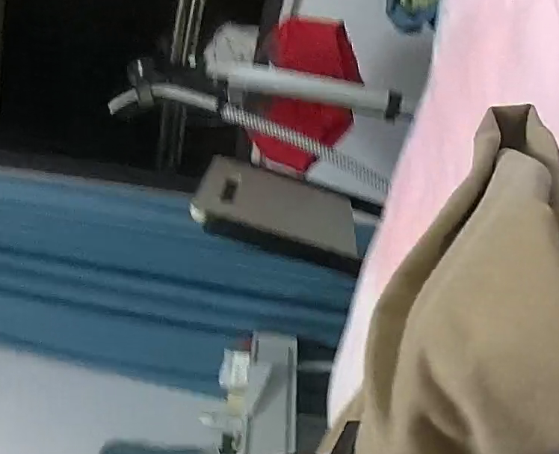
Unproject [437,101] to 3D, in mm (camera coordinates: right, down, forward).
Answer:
(144, -122, 503)

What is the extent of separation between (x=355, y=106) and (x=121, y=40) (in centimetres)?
114.8

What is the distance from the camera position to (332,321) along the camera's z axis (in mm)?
1968

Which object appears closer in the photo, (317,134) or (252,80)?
(252,80)

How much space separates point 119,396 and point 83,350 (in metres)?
0.240

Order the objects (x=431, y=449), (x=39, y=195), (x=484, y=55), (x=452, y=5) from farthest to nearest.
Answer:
(x=39, y=195)
(x=452, y=5)
(x=484, y=55)
(x=431, y=449)

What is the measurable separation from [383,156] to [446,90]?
1277 millimetres

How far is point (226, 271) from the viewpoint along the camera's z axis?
1.938 metres

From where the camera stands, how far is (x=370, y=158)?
1.762 m

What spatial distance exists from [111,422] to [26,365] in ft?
1.623

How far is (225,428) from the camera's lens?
1.783 metres

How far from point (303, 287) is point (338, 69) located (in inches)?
34.36

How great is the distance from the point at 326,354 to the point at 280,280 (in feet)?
1.094

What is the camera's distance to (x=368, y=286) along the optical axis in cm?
60.9

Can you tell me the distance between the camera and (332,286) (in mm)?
1914

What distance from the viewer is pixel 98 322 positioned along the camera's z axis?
207.0cm

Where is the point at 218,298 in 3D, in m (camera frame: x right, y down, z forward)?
(-0.222, 0.247, 1.980)

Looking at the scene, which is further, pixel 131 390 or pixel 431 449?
pixel 131 390

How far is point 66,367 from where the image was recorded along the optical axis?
2.147m

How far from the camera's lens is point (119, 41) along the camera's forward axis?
74.46 inches

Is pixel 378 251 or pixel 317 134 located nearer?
pixel 378 251

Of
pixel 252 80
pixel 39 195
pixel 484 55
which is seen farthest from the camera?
pixel 39 195

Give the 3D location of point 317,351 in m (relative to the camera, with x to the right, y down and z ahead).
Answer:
(0.136, 0.455, 2.002)
